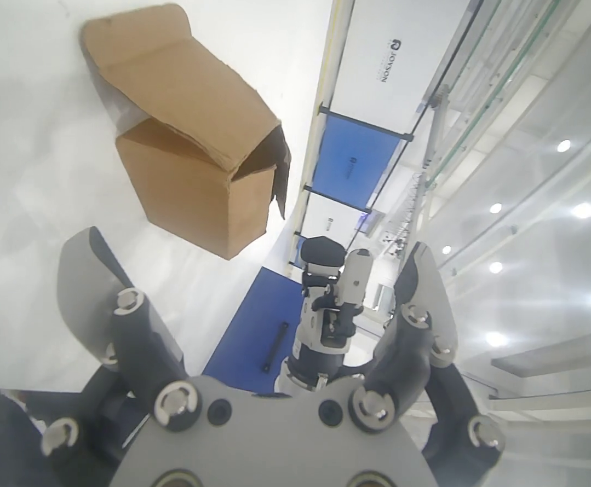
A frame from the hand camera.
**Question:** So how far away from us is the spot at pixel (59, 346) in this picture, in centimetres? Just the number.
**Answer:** 17.6

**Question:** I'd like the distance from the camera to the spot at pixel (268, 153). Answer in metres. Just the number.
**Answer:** 0.177

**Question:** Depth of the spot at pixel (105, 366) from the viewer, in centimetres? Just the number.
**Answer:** 7.7

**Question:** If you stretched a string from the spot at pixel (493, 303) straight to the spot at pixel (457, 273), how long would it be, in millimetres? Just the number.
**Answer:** 816

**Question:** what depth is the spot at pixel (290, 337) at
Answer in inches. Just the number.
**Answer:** 29.2

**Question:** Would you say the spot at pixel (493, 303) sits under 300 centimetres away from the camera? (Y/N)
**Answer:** N

